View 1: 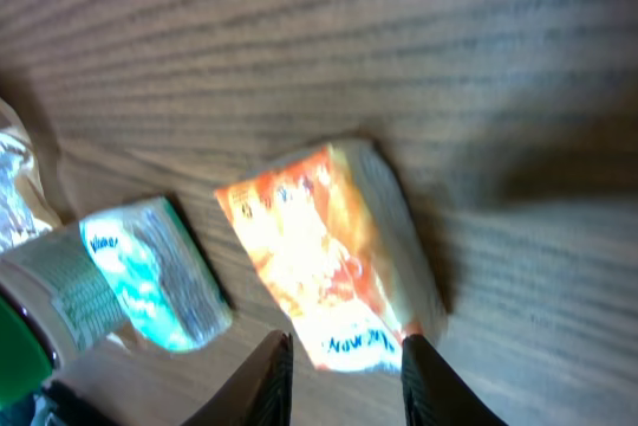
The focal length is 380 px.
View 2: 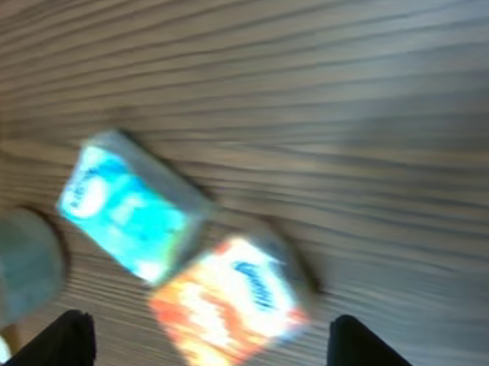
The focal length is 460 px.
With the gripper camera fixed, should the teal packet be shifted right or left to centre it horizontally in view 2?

right

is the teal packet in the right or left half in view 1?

left

